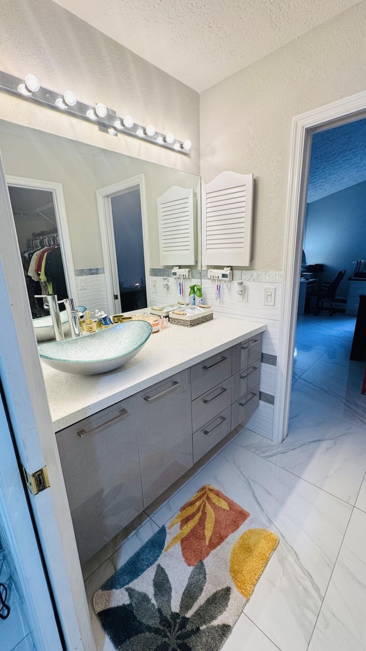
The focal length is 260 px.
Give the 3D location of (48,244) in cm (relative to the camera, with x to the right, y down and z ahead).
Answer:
(-64, -39, 126)

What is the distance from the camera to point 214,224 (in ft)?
6.23

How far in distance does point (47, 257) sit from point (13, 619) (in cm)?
145

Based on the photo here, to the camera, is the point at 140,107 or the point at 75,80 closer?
the point at 75,80

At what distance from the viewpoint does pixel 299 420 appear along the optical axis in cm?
216

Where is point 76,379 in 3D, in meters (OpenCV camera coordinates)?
(-0.43, 0.22, 1.07)

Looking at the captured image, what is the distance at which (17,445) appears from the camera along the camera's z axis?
1.88ft

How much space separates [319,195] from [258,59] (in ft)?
17.9

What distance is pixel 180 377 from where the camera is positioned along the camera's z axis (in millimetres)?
1239

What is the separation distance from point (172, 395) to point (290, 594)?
927 millimetres

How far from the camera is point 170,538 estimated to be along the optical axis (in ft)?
4.30

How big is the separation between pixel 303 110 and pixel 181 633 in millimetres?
2418

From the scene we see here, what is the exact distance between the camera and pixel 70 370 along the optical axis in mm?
971

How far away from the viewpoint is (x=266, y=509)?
144cm

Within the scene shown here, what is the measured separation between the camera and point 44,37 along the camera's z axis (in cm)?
111

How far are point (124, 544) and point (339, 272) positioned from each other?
648 centimetres

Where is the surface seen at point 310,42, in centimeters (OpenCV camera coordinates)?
(64, -142, 132)

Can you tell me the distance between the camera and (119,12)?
1.19 metres

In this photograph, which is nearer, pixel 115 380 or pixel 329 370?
pixel 115 380

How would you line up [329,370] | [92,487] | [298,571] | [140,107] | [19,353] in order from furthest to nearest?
[329,370] > [140,107] > [298,571] > [92,487] > [19,353]

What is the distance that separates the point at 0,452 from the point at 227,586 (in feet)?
3.73

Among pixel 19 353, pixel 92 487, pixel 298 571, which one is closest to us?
pixel 19 353

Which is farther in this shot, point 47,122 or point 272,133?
point 272,133
